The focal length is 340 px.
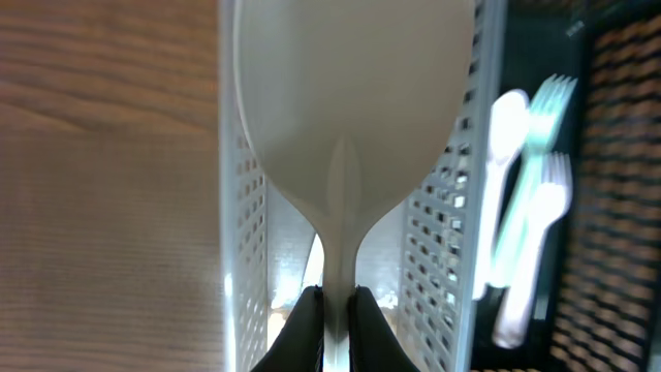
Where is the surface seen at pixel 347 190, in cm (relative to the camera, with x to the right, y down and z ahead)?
(0.3, 0.1, 7.9)

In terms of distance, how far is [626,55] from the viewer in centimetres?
20.8

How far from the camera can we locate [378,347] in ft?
0.20

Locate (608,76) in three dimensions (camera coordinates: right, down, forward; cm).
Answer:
(18.2, -7.2, 21.9)

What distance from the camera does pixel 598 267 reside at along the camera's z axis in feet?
0.74

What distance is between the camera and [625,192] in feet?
0.69

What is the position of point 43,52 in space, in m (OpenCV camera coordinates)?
(-0.191, -0.089, 0.219)

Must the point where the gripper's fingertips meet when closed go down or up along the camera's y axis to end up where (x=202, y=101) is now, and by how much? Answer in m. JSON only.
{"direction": "up", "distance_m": 0.093}

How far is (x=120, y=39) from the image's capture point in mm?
222

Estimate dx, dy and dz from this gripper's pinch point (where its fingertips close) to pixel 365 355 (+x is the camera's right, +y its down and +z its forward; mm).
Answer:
(7, -4, -37)

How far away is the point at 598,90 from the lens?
22.6 centimetres

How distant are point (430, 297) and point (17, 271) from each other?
0.29 metres

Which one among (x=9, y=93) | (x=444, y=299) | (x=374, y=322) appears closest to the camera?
(x=374, y=322)

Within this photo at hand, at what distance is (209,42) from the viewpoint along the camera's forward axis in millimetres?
227

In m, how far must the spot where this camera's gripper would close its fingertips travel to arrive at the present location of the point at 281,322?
0.18

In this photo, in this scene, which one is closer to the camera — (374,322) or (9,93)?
(374,322)

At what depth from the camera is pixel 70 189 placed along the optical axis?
0.23 m

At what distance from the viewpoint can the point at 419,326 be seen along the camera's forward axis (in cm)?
22.7

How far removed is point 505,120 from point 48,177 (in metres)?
0.32

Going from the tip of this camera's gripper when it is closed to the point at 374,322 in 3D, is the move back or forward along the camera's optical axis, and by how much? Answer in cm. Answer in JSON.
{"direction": "back", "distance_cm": 2.5}

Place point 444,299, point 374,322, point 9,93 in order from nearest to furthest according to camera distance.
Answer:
point 374,322 < point 444,299 < point 9,93

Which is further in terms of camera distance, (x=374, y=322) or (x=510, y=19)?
(x=510, y=19)

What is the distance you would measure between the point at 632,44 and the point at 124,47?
325 mm

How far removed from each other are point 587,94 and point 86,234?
371 mm

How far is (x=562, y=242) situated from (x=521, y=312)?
0.06m

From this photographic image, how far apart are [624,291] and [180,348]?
12.32 inches
